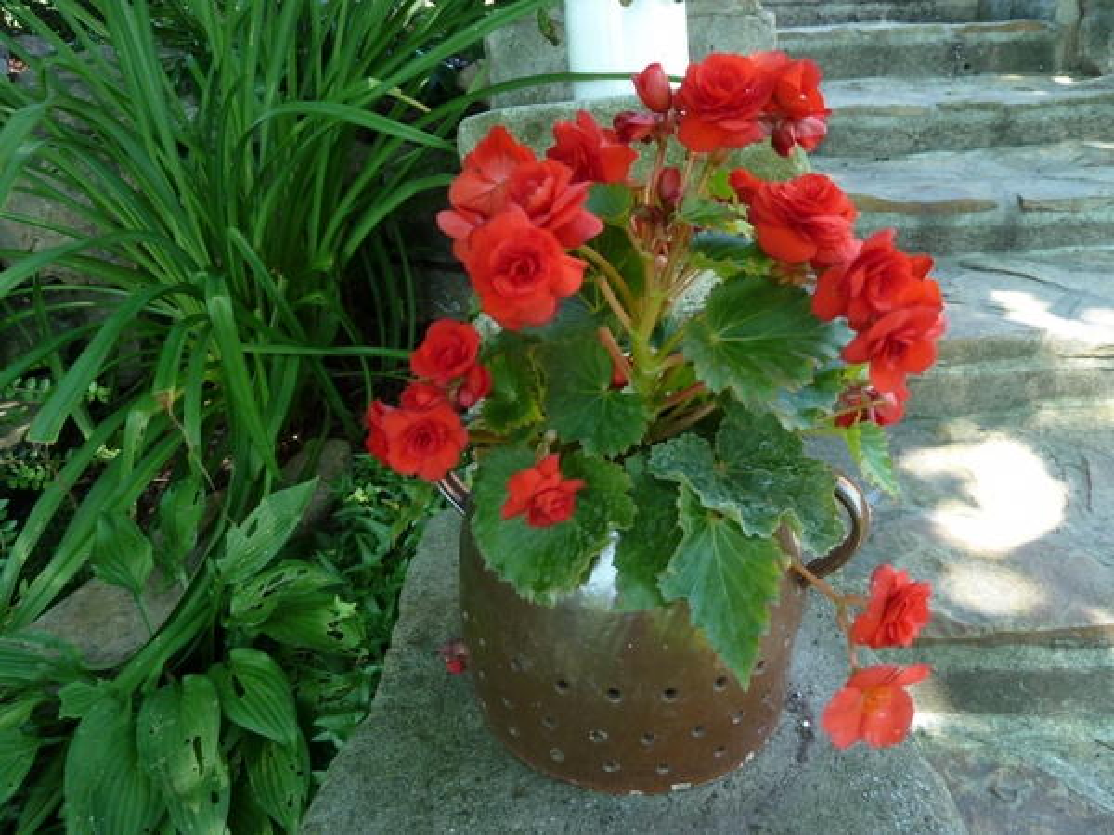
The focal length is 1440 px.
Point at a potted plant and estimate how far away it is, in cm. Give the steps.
Position in the image: (663, 425)
Edges: (647, 787), (697, 64)
Apparent size = √((697 − 647)² + (787 − 64)²) = 725 px
Real size ≈ 47.4 cm
Distance = focal length × real size / apparent size = 1440 × 47.4 / 725 = 94.1 cm
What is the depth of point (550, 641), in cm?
99.6
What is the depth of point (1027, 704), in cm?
147.4
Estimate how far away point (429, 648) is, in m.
1.31
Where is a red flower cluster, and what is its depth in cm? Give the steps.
Position in the image: (530, 218)
Edges: (483, 310), (582, 114)
Apparent size = √((582 − 483)² + (310 − 114)²) = 220 px
Real size ≈ 13.0 cm
Distance = focal length × real size / apparent size = 1440 × 13.0 / 220 = 85.1 cm
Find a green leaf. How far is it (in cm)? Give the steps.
Position in the image: (725, 583)
Edges: (687, 488), (747, 683)
Apparent size = √((747 − 687)² + (683 − 488)²) = 204 px
Real size ≈ 12.9 cm
Distance = focal length × real size / apparent size = 1440 × 12.9 / 204 = 91.1 cm
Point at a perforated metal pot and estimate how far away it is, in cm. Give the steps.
Position in the image: (624, 678)
Edges: (476, 678), (788, 678)
Apparent size = 788 − 476 = 312 px
Real size ≈ 22.1 cm
Distance = focal length × real size / apparent size = 1440 × 22.1 / 312 = 102.0 cm
